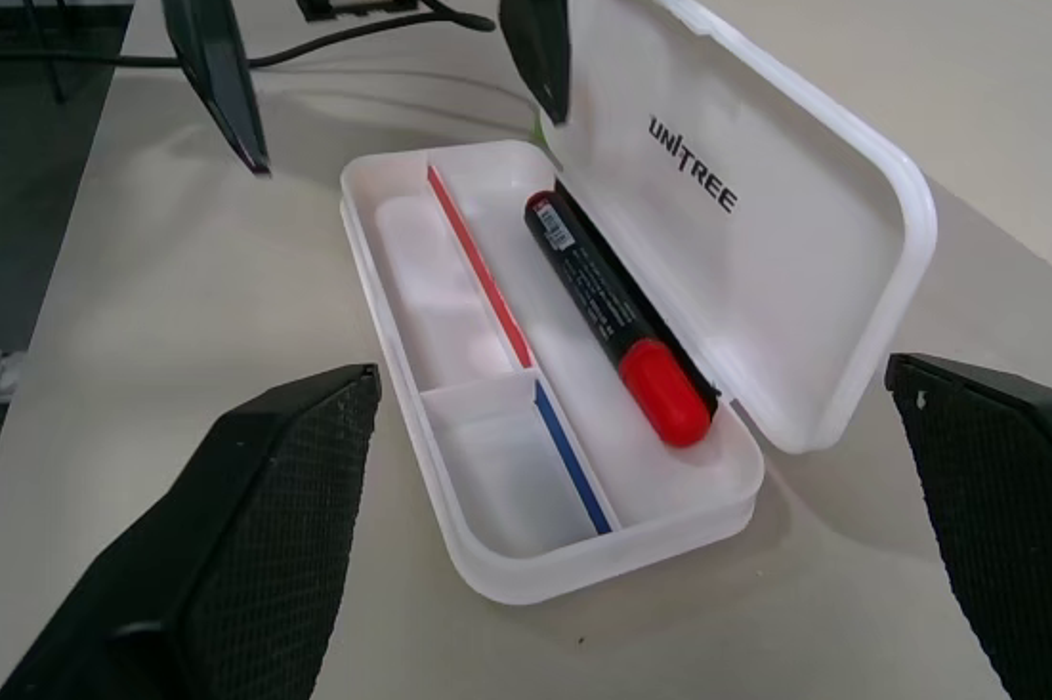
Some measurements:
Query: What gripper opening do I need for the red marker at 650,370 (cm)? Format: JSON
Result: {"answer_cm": 1.5}
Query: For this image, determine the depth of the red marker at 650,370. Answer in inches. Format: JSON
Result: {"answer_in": 8.3}
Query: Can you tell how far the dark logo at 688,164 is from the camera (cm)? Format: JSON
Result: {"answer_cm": 21.5}
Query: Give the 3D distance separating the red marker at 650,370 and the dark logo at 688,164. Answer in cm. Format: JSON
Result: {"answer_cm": 6.0}
